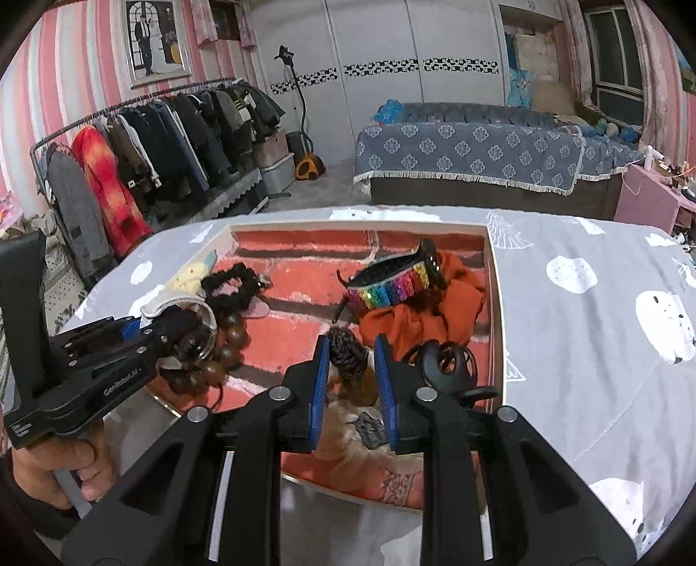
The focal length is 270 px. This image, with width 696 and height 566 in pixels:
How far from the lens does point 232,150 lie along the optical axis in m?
1.790

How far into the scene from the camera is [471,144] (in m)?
1.108

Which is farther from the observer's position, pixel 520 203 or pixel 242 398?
pixel 520 203

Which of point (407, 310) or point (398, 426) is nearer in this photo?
point (398, 426)

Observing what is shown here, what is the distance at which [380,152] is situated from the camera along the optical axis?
1243 mm

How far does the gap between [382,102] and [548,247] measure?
3200 mm

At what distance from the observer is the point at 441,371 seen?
0.414 ft

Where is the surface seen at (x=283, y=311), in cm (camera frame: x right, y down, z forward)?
(-5.9, 3.1, 24.0)

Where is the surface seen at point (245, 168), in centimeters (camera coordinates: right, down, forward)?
(-94.8, -100.9, 223.2)

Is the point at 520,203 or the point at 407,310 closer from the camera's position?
the point at 407,310

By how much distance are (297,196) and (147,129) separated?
167.4 centimetres

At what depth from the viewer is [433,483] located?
4.4cm

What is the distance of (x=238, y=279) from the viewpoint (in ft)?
0.839

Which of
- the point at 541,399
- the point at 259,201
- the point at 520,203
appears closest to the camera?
the point at 541,399

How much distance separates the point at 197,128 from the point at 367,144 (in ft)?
3.690

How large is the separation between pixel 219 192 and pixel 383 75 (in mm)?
2284

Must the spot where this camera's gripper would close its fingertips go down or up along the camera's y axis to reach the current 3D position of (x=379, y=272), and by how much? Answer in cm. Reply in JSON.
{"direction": "up", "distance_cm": 4.0}

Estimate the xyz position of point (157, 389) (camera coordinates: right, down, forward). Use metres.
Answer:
(-0.173, 0.103, 0.184)

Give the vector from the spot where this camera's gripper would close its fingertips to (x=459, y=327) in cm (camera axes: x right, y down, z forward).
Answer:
(6.9, -0.5, 2.7)

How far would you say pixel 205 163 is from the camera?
5.008 feet

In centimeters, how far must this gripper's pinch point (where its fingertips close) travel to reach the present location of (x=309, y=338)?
8.8

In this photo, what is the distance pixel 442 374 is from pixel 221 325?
190mm

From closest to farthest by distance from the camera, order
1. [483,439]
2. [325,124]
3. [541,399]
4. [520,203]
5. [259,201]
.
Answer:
[483,439], [541,399], [520,203], [259,201], [325,124]

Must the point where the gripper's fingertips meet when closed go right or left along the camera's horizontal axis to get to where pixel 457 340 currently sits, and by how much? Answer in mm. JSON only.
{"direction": "right", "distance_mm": 68}

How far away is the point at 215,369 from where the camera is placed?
180mm

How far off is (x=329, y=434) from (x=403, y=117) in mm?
2606

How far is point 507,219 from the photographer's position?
0.289 m
